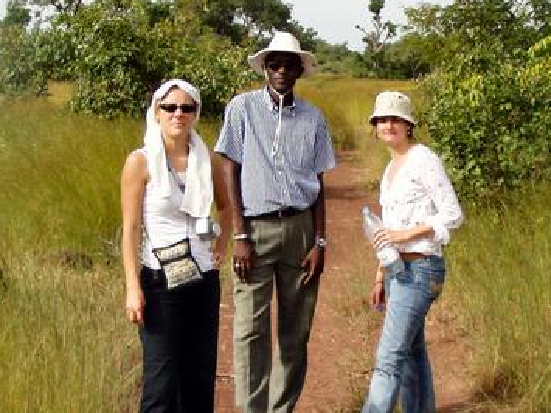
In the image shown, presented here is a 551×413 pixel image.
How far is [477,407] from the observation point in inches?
225

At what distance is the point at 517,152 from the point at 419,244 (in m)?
4.31

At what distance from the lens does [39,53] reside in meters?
14.8

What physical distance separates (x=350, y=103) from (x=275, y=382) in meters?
21.4

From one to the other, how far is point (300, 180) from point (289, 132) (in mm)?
240

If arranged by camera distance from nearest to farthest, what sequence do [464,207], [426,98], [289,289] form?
[289,289]
[464,207]
[426,98]

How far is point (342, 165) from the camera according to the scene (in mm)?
20477

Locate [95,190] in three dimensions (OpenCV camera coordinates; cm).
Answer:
(-160, -14, 934)

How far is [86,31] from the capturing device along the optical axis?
14105mm

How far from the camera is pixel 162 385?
176 inches

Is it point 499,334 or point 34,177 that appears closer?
point 499,334

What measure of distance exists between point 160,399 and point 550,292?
2443mm

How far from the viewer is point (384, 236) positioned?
4.63 m

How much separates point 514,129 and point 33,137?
16.9 feet

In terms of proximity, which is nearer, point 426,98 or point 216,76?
point 426,98

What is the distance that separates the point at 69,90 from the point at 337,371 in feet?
35.0

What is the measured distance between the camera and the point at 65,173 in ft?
31.4

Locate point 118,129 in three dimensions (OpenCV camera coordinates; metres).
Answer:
(-1.71, -0.83, 11.48)

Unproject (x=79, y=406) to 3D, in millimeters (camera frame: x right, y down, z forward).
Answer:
(-810, 827, 4334)

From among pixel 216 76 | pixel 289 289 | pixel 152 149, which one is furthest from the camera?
pixel 216 76

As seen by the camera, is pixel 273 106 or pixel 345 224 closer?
pixel 273 106

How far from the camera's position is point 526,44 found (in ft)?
33.8

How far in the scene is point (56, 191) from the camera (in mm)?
9342
